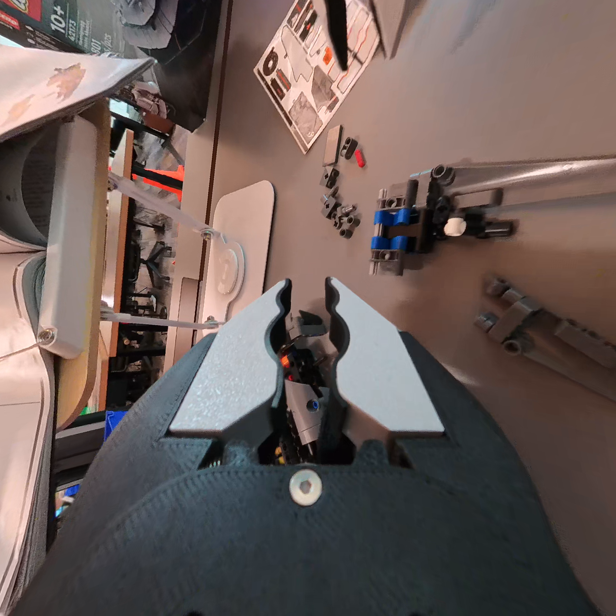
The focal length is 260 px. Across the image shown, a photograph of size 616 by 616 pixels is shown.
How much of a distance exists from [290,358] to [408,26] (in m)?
0.261

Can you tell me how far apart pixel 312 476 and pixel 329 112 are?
0.284 meters

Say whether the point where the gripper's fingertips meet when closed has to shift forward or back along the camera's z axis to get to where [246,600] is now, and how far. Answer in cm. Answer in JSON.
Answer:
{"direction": "back", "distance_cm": 11.4}

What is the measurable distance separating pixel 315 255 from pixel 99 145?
8.83 inches

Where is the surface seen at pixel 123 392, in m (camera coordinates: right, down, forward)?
(-1.127, 0.516, 1.578)

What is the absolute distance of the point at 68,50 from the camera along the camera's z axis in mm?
357

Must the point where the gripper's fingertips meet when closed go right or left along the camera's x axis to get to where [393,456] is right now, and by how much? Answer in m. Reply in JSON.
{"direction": "right", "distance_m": 0.021}

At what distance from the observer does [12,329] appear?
189 mm

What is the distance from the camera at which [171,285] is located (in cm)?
330.2

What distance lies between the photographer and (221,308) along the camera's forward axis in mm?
368

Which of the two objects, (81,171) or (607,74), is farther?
(81,171)

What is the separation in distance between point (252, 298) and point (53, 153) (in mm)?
211

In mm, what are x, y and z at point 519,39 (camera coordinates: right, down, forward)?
(111, -142, 136)

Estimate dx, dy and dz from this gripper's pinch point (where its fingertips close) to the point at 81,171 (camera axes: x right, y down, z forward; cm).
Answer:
(-19.4, -10.1, 6.9)

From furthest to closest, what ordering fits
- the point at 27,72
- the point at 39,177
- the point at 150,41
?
the point at 150,41 > the point at 27,72 > the point at 39,177

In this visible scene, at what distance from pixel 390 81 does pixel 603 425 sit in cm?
24.2

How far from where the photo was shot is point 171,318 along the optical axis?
564 mm

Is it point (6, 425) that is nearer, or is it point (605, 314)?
point (605, 314)

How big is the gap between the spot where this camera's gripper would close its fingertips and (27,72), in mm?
365

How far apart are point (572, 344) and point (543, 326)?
0.014m

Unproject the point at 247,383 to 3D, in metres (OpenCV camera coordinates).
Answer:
(-0.017, 0.022, 0.075)

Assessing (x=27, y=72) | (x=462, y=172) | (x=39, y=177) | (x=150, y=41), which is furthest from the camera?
(x=150, y=41)

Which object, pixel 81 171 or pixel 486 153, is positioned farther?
pixel 81 171

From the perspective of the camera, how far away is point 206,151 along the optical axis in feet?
1.532

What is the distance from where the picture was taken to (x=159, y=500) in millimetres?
47

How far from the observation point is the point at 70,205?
0.209 meters

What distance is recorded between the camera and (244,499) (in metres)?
0.047
